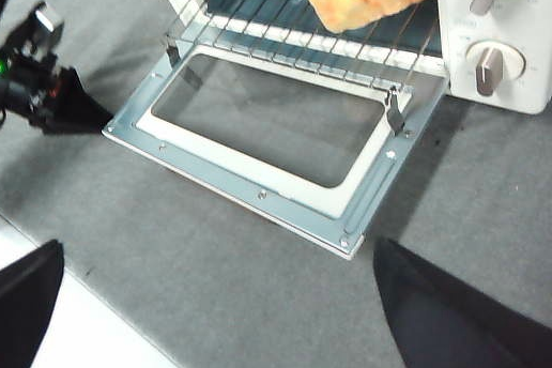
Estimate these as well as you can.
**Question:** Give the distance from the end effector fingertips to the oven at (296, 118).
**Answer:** approx. 0.36 m

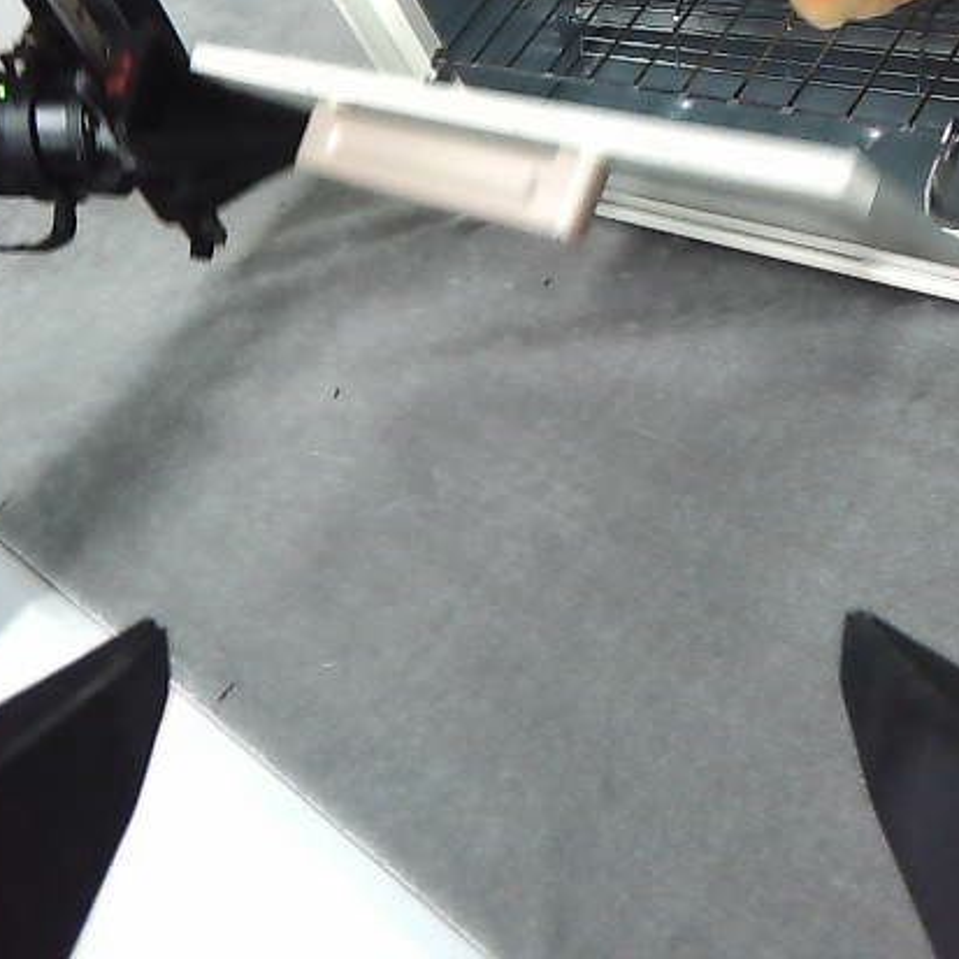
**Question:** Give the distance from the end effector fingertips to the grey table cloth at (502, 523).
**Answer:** approx. 0.33 m

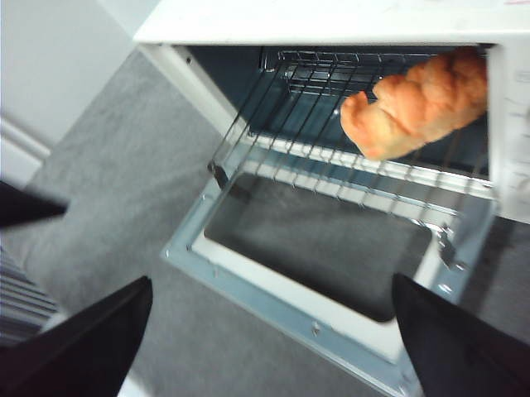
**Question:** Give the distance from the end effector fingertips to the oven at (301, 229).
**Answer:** approx. 0.28 m

